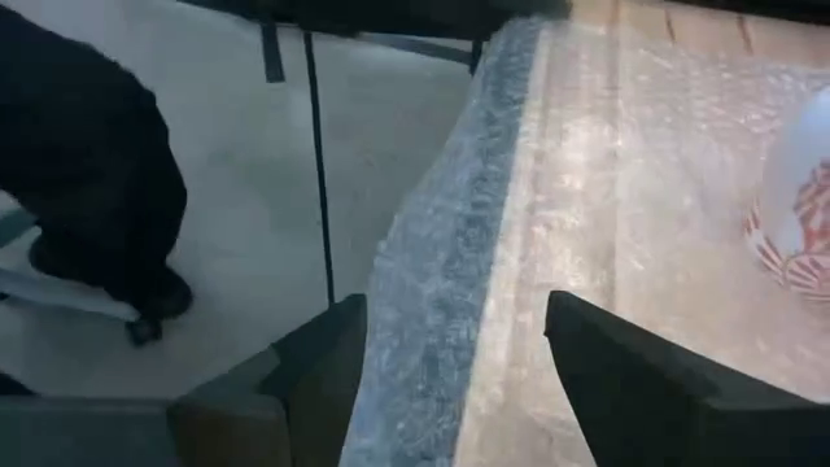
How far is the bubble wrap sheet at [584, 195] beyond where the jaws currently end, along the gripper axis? 10.8 cm
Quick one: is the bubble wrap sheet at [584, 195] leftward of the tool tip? no
